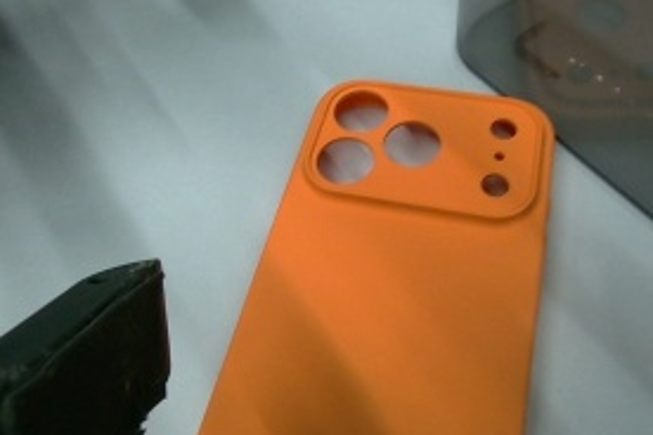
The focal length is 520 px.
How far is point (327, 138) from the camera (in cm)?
15.4
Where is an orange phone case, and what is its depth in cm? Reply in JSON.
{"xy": [360, 429], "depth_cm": 11.8}
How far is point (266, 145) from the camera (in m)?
0.172
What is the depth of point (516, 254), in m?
0.133
